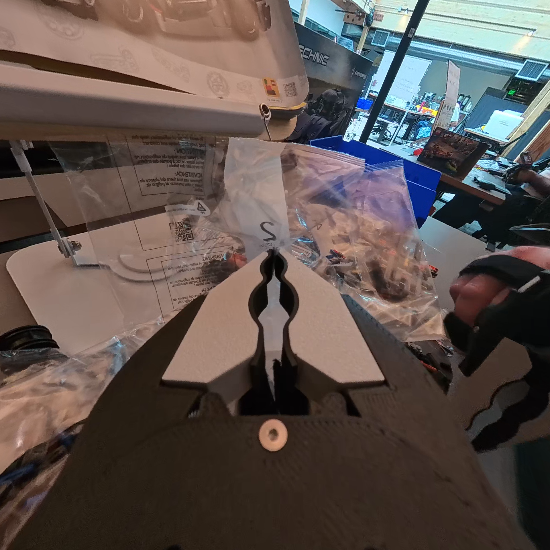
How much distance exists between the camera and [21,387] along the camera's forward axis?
135mm

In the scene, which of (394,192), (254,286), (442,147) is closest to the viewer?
(254,286)

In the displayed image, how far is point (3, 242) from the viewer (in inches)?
10.09

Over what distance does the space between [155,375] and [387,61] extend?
634.6 cm

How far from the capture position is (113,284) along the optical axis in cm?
24.4

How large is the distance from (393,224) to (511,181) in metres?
1.868

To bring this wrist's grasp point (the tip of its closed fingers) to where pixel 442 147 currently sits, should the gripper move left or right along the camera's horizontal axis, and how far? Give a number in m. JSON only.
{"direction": "right", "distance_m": 0.999}

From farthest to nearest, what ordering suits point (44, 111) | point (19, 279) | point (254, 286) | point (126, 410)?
point (19, 279) → point (44, 111) → point (254, 286) → point (126, 410)

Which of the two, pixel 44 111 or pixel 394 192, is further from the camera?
pixel 394 192

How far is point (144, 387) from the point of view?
0.062 meters

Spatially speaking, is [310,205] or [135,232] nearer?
[310,205]

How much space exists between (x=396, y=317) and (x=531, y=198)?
6.058 ft

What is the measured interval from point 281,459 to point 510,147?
7542 millimetres

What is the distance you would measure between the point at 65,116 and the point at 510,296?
0.986 feet

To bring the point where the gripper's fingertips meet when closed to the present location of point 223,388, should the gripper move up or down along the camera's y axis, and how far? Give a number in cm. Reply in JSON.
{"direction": "down", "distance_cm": 4.8}

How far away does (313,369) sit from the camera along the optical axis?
0.219 ft

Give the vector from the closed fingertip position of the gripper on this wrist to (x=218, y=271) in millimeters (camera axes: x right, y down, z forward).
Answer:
(-61, 11, 98)

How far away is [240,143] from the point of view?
15.2 cm

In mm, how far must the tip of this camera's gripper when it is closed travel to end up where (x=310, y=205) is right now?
104

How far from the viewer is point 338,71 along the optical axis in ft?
1.602

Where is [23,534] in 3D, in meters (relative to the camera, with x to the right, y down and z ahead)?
(-0.044, 0.045, 0.040)

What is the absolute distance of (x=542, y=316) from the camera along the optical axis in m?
0.152

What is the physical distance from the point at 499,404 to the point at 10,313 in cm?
45.4

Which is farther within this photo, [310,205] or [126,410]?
[310,205]

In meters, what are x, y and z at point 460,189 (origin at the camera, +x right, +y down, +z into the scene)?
(1.126, -0.521, 1.400)

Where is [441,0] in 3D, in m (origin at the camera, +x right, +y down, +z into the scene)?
(3.202, -5.302, 4.451)

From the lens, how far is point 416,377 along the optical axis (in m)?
0.065
